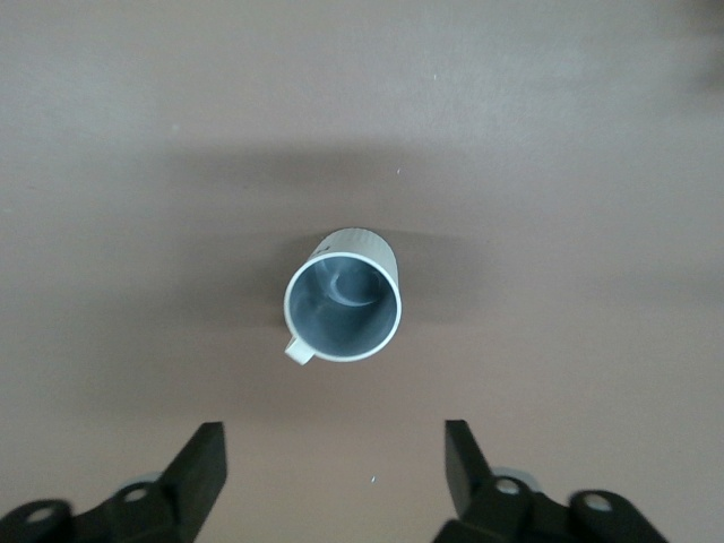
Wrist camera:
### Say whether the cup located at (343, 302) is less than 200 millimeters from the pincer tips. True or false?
false

